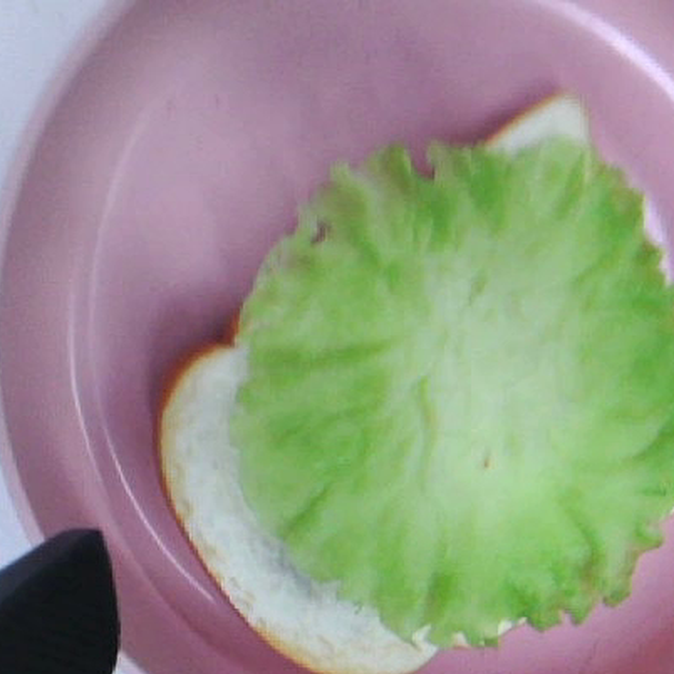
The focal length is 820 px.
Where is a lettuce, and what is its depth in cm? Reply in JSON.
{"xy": [475, 414], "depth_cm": 19.8}
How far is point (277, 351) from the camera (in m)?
0.183
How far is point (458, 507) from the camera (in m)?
0.200
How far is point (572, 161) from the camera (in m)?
0.196
